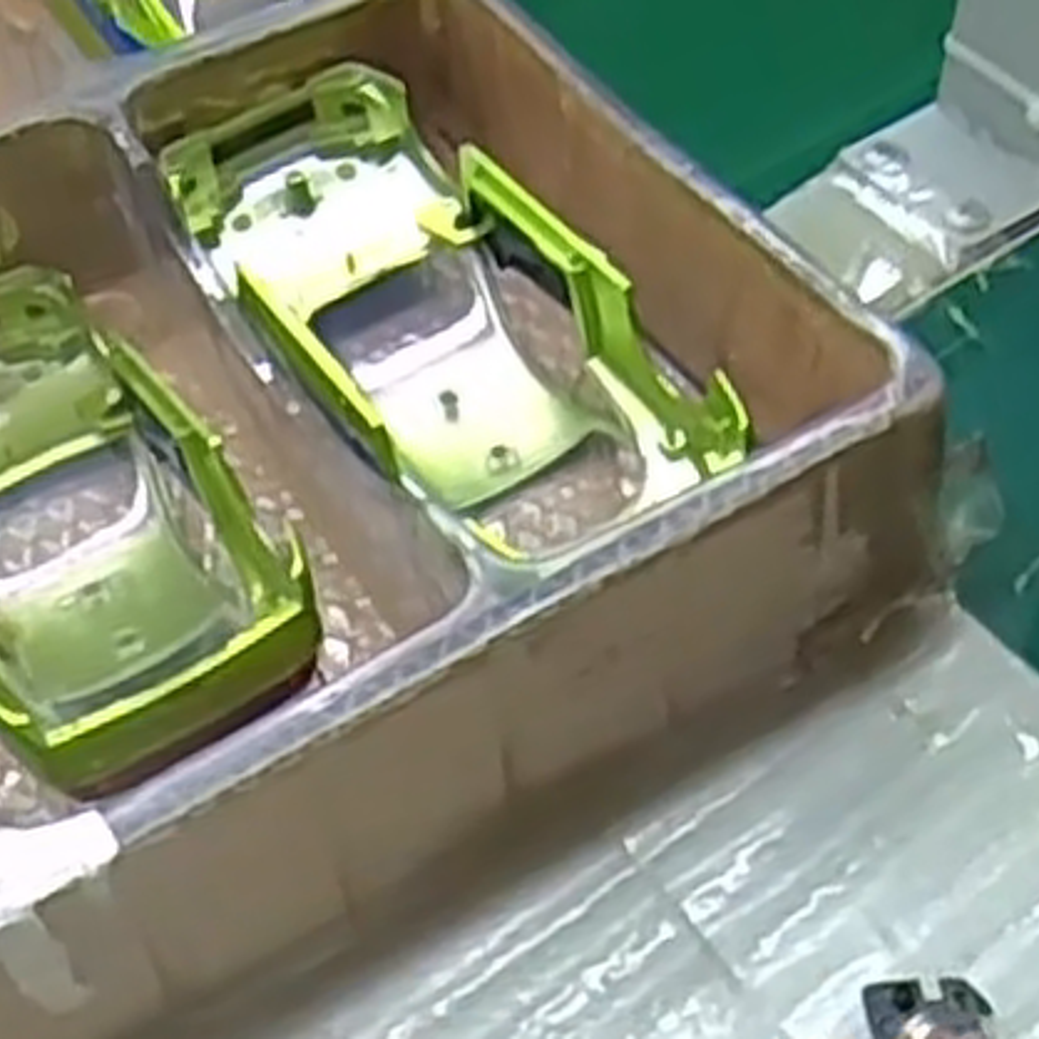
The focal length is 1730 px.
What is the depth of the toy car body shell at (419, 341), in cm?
32.4
